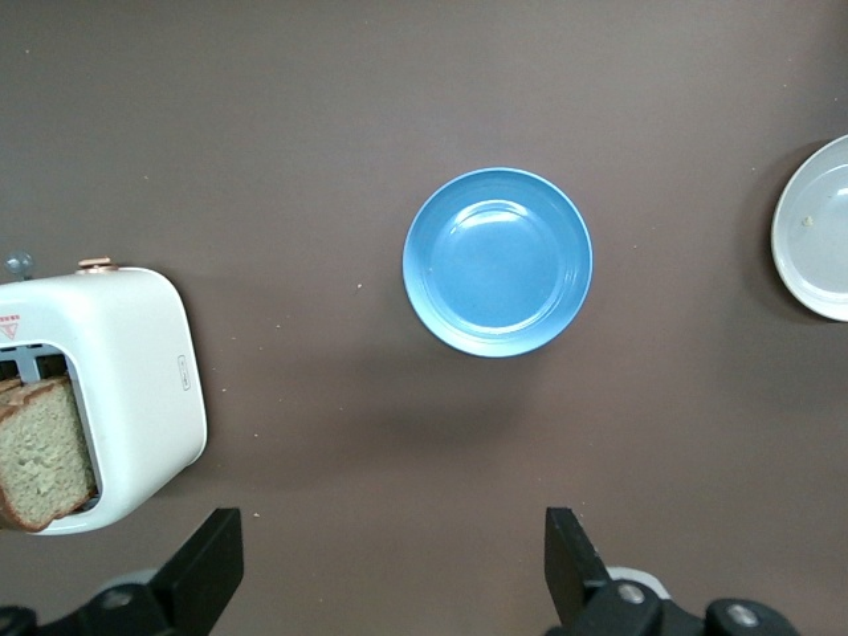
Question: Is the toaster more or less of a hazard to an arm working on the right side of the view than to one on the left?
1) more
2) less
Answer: 2

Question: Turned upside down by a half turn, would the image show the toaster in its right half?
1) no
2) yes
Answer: 2

